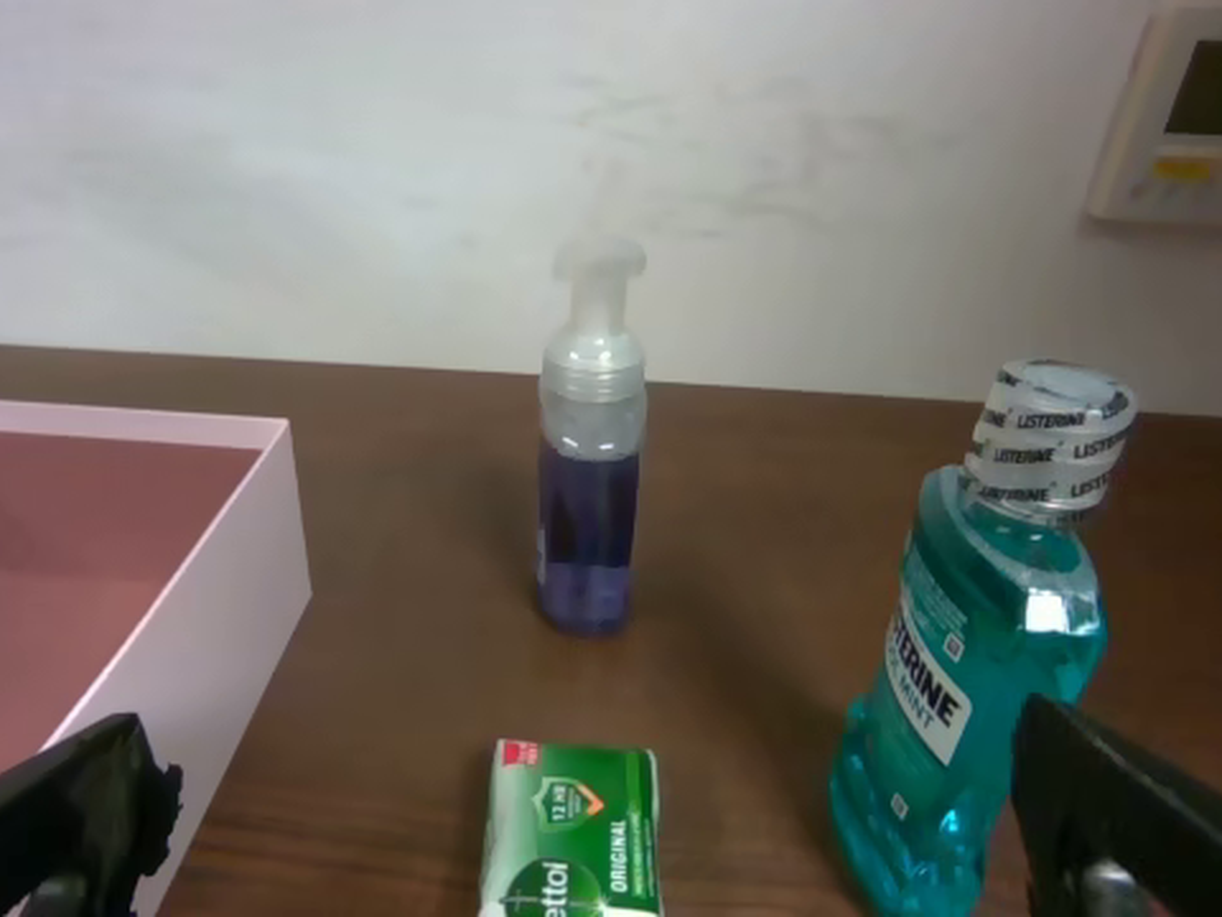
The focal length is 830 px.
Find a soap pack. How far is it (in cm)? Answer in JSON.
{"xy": [571, 829], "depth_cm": 24.8}
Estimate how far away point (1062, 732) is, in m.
0.080
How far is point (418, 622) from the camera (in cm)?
37.6
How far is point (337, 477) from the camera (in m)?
0.486
